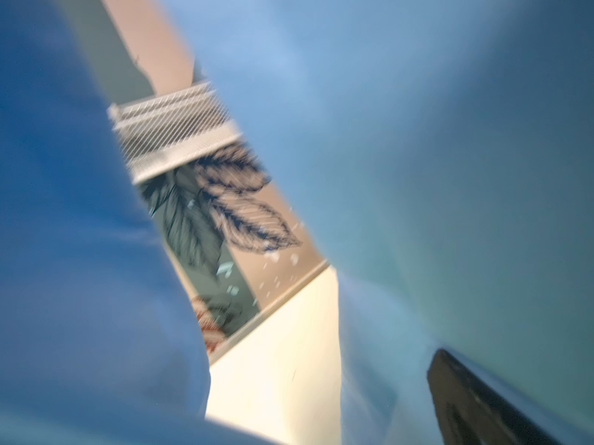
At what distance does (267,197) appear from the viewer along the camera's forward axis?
0.468m

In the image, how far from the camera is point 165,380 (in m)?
0.086

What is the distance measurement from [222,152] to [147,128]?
11.9 centimetres

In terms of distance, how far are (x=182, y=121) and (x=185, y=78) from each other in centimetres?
5.2

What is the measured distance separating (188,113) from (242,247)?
23.7 cm

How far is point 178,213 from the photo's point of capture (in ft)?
1.297

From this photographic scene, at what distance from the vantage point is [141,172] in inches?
11.84

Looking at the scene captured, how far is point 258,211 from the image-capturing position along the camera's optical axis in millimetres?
469

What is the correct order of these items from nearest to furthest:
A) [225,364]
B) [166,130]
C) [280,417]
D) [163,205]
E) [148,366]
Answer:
[148,366] < [166,130] < [280,417] < [163,205] < [225,364]

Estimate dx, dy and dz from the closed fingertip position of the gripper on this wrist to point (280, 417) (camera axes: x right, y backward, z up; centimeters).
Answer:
(-2.4, -24.6, -19.6)

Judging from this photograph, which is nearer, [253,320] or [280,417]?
[280,417]

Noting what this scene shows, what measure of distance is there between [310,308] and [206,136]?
32.6 centimetres

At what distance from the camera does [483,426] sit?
0.062 meters

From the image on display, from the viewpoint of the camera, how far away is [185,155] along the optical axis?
0.325 metres

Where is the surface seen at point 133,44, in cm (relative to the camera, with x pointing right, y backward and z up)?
(-18.7, -28.8, 19.1)

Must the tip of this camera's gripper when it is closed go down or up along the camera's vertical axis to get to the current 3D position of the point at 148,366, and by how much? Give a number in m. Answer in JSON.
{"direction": "down", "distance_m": 0.043}

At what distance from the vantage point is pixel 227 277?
0.477 metres

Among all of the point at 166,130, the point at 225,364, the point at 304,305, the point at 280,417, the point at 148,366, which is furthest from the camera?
the point at 304,305

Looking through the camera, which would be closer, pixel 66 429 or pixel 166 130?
pixel 66 429

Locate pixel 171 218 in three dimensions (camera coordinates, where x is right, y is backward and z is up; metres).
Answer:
(-0.194, -0.393, 0.006)

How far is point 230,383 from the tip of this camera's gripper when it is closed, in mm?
369

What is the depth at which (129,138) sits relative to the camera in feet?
0.946

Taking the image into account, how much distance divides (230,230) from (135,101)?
22.5cm

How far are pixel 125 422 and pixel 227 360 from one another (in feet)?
1.331

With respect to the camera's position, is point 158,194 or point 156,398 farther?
point 158,194

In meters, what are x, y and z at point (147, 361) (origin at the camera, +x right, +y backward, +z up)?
(-0.104, -0.177, -0.090)
